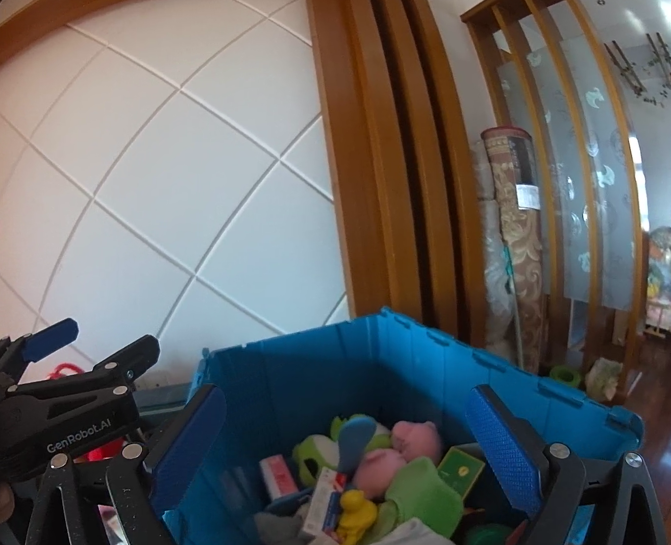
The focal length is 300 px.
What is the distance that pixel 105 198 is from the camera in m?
0.689

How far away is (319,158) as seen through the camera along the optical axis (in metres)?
0.904

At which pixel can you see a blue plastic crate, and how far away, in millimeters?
[333, 361], 628 millimeters

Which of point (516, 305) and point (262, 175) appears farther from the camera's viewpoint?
point (516, 305)

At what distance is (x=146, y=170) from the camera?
2.392 ft

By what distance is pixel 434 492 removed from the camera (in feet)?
0.859

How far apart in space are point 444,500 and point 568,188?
129.9 centimetres

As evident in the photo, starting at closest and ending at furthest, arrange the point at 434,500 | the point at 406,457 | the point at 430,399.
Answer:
the point at 434,500
the point at 406,457
the point at 430,399

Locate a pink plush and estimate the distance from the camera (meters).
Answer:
(401,450), 0.412 meters

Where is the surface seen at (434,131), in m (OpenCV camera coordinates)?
(0.310, -0.460, 0.862)

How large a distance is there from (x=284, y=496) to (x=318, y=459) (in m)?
0.105

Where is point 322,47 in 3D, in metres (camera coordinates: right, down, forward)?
(-0.046, -0.714, 0.762)

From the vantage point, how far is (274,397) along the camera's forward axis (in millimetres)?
589

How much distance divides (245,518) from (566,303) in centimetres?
145.9

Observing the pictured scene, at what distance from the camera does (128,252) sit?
731mm

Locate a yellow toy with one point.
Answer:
(357, 508)

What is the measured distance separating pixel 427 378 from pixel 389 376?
0.146 metres

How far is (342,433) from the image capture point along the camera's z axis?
0.365 metres

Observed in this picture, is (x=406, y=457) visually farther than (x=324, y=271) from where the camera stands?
No

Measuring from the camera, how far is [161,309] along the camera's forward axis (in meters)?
0.777
